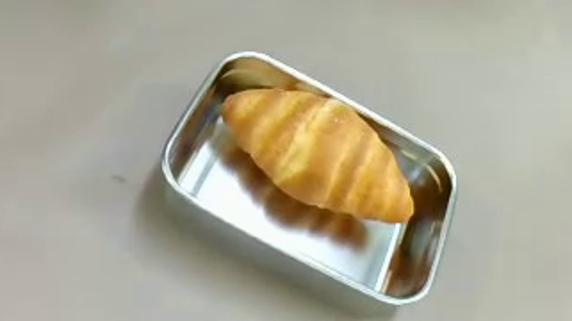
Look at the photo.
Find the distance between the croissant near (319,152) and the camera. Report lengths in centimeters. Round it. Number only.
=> 42
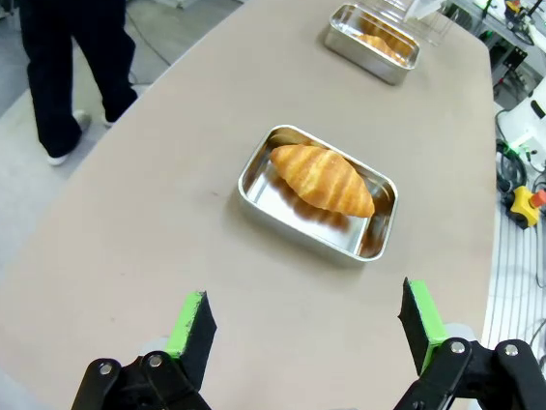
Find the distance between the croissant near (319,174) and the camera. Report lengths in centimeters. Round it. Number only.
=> 42
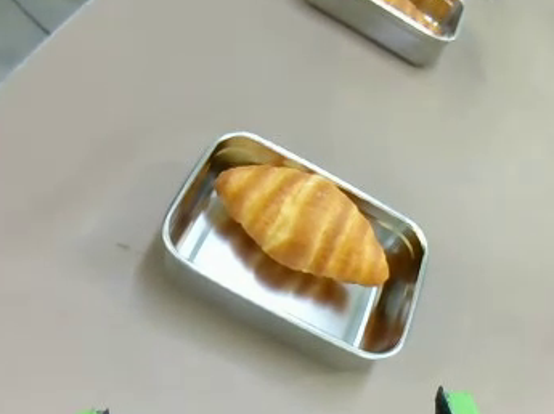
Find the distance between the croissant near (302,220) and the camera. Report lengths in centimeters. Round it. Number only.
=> 42
